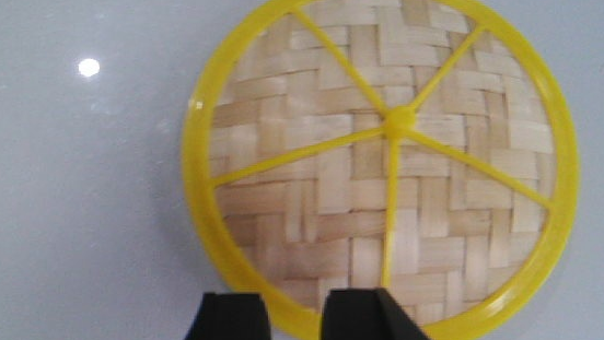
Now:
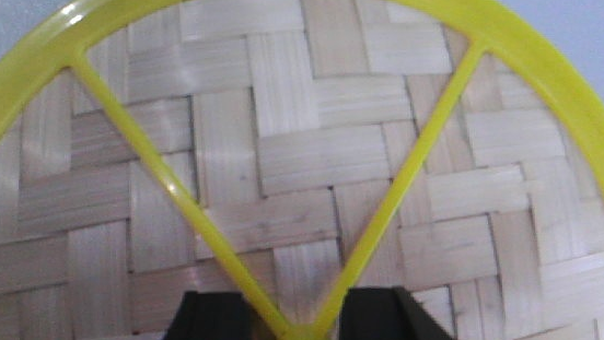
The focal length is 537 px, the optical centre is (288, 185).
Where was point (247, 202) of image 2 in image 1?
[374, 67]
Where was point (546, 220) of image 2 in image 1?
[512, 100]
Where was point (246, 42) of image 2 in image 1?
[375, 9]
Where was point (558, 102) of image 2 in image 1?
[520, 55]
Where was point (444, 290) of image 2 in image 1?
[462, 116]
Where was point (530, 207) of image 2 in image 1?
[504, 93]
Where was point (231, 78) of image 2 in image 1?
[367, 21]
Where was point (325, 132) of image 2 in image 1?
[409, 46]
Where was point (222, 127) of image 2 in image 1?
[363, 38]
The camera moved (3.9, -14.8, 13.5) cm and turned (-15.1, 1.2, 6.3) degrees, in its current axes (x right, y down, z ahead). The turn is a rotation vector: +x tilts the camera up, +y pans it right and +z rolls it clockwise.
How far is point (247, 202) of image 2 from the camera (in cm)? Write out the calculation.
Same point in image 1: (374, 67)
Lens distortion: small
Without the rotation = (374, 67) rotated by (15.1, -1.2, -6.3) degrees = (348, -103)
Shift in y = -103 − 202 = -305 px
Pixels from centre = -103 − 185 = -288 px
Depth = (focal length × move down − pixels from centre × move ahead) / shift = (537 × (-14.8) − (-288) × 13.5) / (-305) = (-7947.6 − (-3888)) / (-305) = -4059.6 / (-305) = 13.3 cm
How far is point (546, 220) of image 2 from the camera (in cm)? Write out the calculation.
Same point in image 1: (512, 100)
Lens distortion: small
Without the rotation = (512, 100) rotated by (15.1, -1.2, -6.3) degrees = (498, -80)
Shift in y = -80 − 220 = -300 px
Pixels from centre = -80 − 185 = -265 px
Depth = (focal length × move down − pixels from centre × move ahead) / shift = (537 × (-14.8) − (-265) × 13.5) / (-300) = (-7947.6 − (-3577.5)) / (-300) = -4370.1 / (-300) = 14.6 cm
